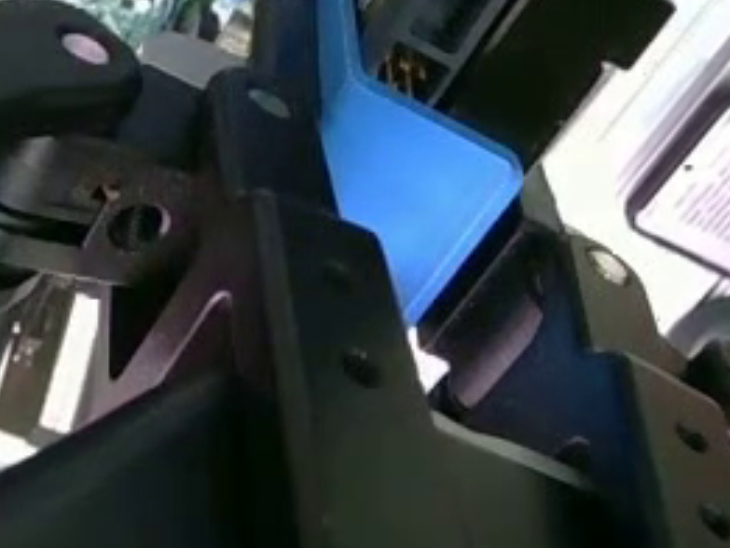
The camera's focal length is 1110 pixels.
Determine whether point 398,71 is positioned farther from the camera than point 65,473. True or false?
True.
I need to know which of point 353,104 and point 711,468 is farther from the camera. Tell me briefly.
Point 353,104 is more distant.
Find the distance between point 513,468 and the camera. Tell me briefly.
9.5 cm or so.
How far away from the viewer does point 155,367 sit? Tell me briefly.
It's about 10.2 cm away.
